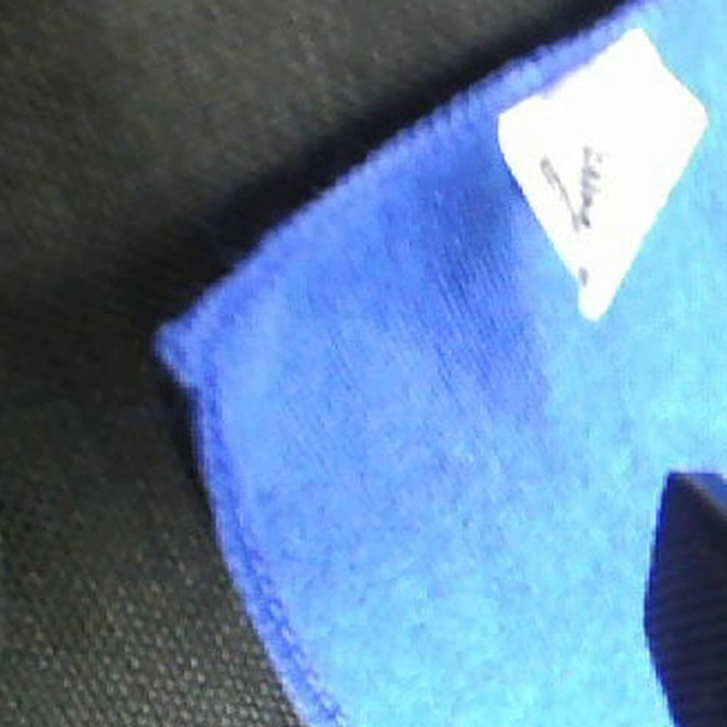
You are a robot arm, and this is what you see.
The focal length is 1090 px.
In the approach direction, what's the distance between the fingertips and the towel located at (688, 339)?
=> 43 millimeters
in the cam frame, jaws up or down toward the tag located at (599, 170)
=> up
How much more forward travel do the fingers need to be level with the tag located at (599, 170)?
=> 40 millimeters
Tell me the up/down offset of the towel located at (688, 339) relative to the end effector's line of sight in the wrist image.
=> up 6 millimeters
